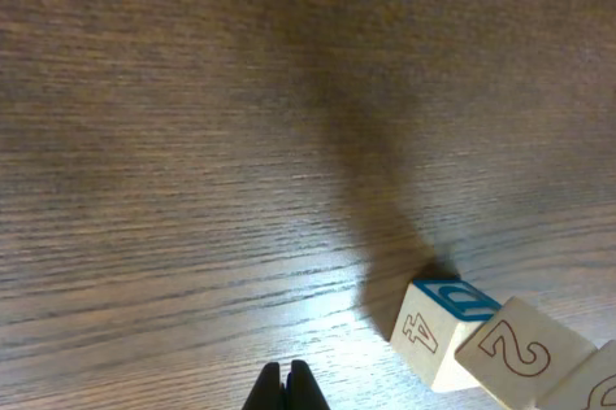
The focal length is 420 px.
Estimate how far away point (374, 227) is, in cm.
14.9
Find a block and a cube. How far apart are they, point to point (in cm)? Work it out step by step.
Block: at (446, 309), depth ~ 14.8 cm
Cube: at (524, 350), depth ~ 13.0 cm
Offset across the image ~ 2.0 cm
Depth offset = 14.8 - 13.0 = 1.8 cm
Straight-line distance = sqrt(offset across the image**2 + depth offset**2) = sqrt(2.0**2 + 1.8**2) = 2.7 cm
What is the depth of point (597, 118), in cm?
17.1
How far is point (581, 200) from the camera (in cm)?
18.7
